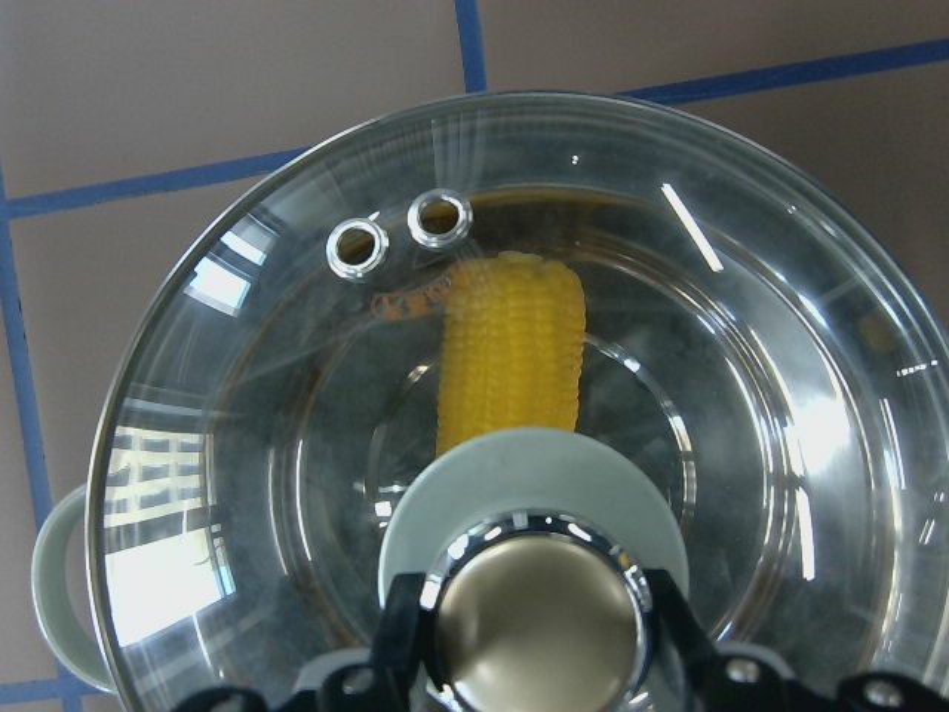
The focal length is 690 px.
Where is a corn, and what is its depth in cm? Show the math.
Pixel: (515, 312)
Endpoints: (442, 350), (581, 360)
Apparent span = sqrt((581 - 442)^2 + (360 - 350)^2) = 139 px
Actual span: about 4.8 cm
Depth = focal length * actual span / apparent span = 690 * 4.8 / 139 = 23.8 cm
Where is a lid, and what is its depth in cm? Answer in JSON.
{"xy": [700, 318], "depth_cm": 23.7}
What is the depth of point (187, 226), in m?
0.328
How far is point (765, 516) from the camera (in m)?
0.245
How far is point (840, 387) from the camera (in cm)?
20.8
